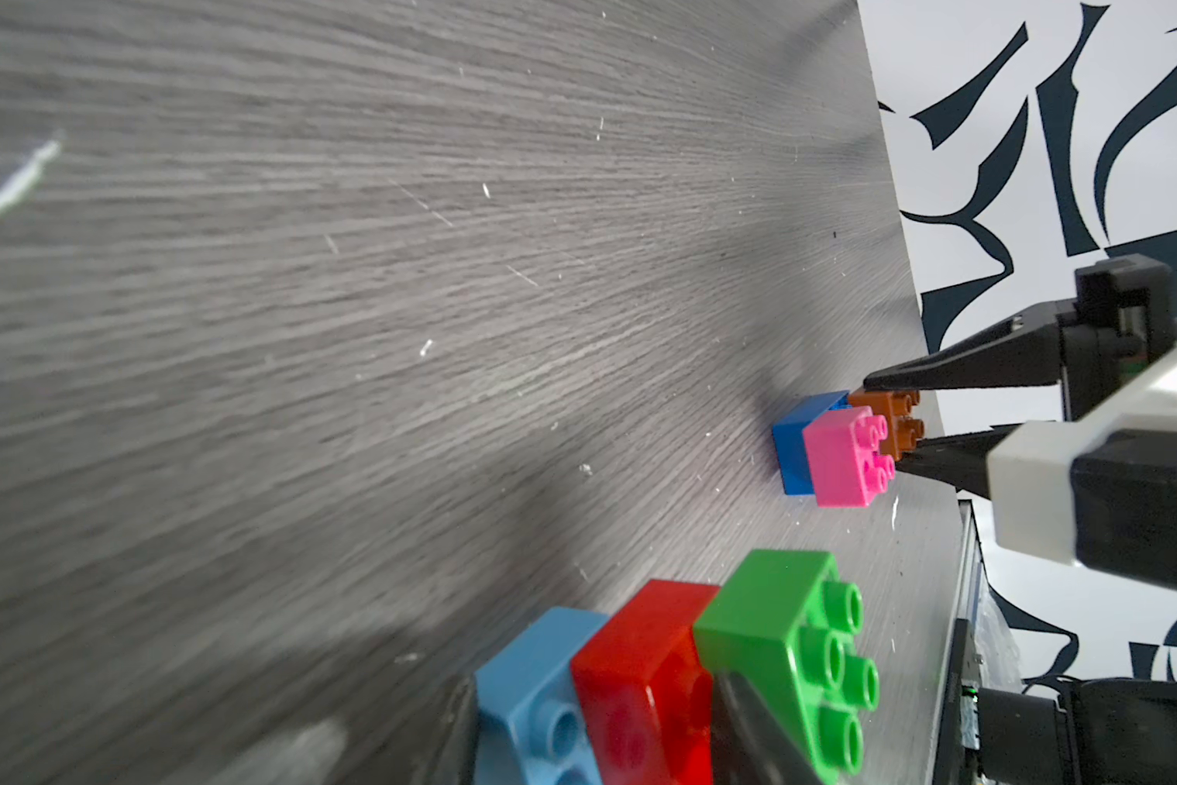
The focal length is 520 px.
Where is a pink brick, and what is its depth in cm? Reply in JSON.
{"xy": [850, 467], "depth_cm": 19.8}
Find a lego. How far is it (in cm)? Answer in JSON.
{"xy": [643, 684], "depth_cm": 8.3}
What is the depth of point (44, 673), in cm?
6.0
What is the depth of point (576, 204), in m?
0.14
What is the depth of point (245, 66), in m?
0.08
